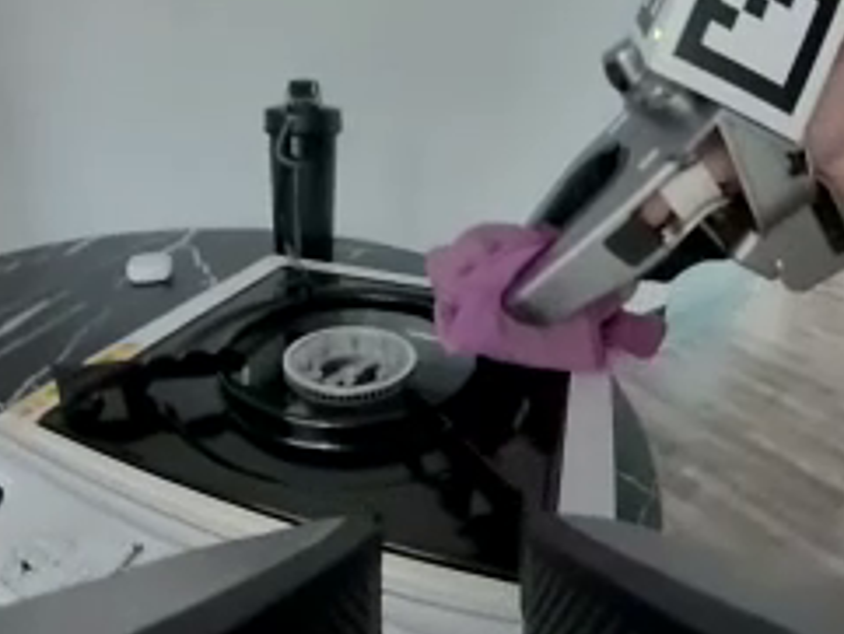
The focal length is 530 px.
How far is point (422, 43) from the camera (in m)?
1.112
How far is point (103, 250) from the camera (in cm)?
62.3
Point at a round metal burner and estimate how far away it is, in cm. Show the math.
Position in the image: (337, 369)
Opposite edges: (281, 364), (414, 364)
Span in pixels = 414 - 281 = 133 px
Real span: about 6.7 cm
Distance = focal length * real span / span in pixels = 530 * 6.7 / 133 = 26.7 cm
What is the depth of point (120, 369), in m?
0.208
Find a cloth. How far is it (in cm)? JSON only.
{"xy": [471, 274], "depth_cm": 24.7}
